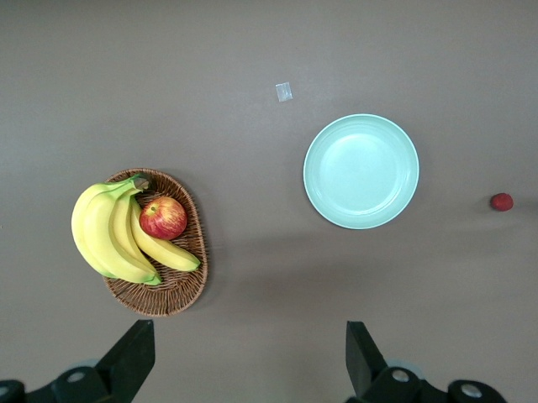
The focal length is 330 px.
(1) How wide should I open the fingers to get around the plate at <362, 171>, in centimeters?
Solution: 20
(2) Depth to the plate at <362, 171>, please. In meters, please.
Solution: 0.57
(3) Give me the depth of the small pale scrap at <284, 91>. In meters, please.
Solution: 0.57
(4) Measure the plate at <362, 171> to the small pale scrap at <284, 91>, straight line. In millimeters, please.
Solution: 196
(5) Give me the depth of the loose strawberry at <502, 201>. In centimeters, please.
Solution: 55
